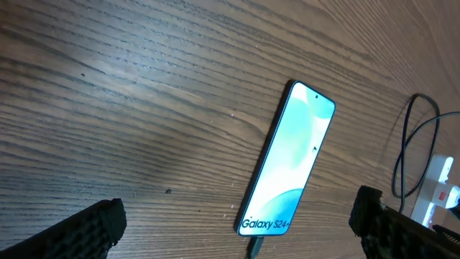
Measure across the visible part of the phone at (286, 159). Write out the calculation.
Real size: about 15.6 cm
Edges: (257, 235), (313, 89)
Size in the image = sqrt((313 - 257)^2 + (235 - 89)^2) = 156 px
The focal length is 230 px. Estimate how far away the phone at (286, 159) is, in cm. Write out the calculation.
Depth = focal length * real size / size in the image = 230 * 15.6 / 156 = 23.0 cm
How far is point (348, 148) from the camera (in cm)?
30.8
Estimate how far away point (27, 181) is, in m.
0.128
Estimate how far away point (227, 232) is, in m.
0.222
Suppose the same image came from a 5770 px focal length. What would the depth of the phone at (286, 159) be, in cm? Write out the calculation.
Depth = focal length * real size / size in the image = 5770 * 15.6 / 156 = 577.0 cm
